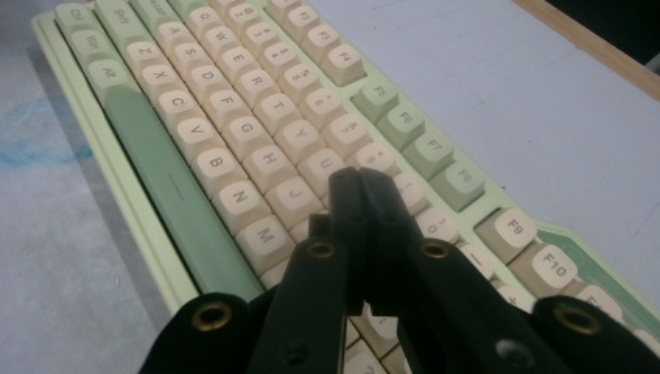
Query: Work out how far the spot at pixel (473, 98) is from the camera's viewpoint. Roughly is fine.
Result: 24 cm
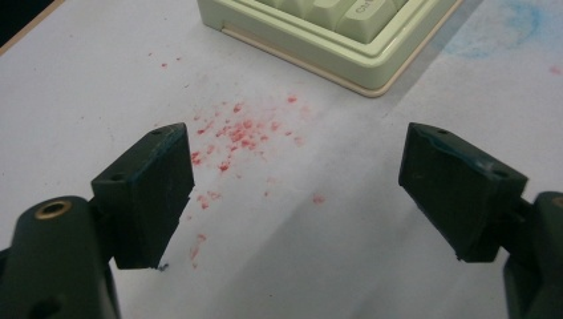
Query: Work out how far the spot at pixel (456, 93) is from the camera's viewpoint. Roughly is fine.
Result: 13 cm
